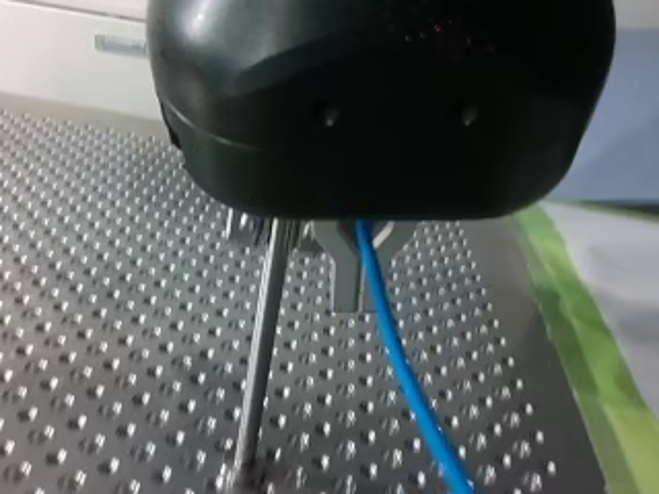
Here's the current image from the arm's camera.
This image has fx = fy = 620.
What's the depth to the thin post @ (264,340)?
Roughly 8 in from the viewpoint.
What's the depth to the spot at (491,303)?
Roughly 16 in from the viewpoint.
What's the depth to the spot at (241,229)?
Roughly 8 in from the viewpoint.
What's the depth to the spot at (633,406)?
Roughly 13 in from the viewpoint.
